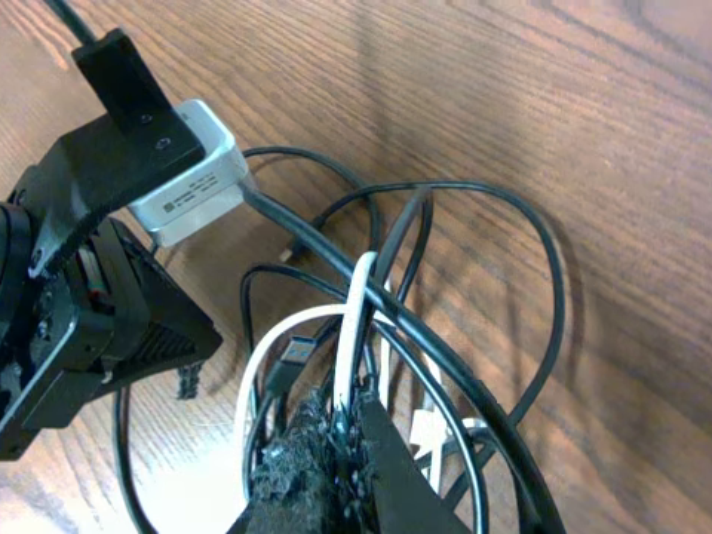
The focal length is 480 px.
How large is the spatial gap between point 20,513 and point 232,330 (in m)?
0.159

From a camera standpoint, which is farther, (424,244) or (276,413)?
(424,244)

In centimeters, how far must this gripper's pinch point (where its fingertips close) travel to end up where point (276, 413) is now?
14.1

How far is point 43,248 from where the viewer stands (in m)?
0.148

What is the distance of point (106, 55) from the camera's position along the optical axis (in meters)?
0.150

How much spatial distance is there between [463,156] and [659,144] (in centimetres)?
9.7

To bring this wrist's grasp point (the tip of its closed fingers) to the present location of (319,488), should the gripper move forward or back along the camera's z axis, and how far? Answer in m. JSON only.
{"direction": "back", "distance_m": 0.029}

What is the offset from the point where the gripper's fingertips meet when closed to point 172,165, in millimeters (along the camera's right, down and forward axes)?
(-51, -66, 51)

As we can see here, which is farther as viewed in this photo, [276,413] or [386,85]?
[386,85]

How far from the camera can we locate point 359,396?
0.094 metres

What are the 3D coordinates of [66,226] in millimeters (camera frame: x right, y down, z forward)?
(-90, -13, 143)

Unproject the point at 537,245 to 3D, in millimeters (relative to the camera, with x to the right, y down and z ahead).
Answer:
(91, -11, 248)

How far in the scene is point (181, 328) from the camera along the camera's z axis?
0.701ft

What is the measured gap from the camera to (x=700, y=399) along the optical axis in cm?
20.8

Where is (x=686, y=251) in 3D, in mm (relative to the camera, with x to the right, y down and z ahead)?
(153, -7, 231)

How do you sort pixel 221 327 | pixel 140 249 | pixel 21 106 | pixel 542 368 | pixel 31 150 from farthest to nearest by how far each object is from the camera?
pixel 21 106
pixel 31 150
pixel 221 327
pixel 542 368
pixel 140 249

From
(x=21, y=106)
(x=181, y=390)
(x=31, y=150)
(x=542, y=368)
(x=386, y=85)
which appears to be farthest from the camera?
(x=21, y=106)

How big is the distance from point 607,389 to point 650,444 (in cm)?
2.6

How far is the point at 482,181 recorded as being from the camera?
269 mm

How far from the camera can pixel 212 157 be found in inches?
5.93

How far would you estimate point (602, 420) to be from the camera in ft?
0.699

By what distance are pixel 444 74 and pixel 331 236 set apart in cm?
12.6

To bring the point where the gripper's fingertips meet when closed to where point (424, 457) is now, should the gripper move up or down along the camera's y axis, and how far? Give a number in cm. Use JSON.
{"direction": "down", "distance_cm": 5.3}

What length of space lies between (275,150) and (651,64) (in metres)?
0.221

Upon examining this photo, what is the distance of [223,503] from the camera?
9.29 inches

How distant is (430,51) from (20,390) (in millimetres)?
289
